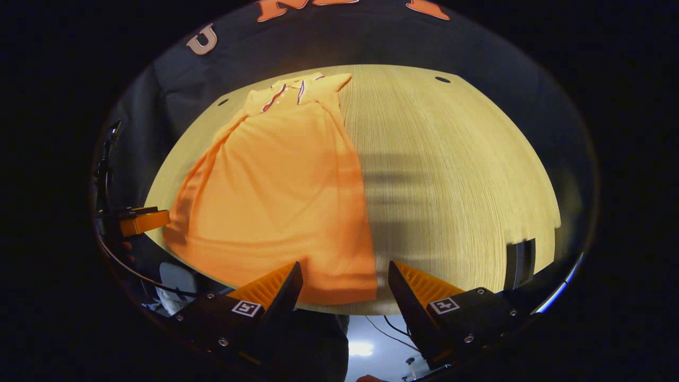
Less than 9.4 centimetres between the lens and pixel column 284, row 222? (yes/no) No
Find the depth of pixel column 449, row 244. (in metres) That's 0.147 metres.
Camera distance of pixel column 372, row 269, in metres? I'd estimate 0.149 metres.
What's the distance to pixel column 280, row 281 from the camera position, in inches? 4.3 inches.
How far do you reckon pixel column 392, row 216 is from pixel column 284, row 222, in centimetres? I get 12.0 centimetres.
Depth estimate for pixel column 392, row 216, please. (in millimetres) The depth is 173 millimetres.
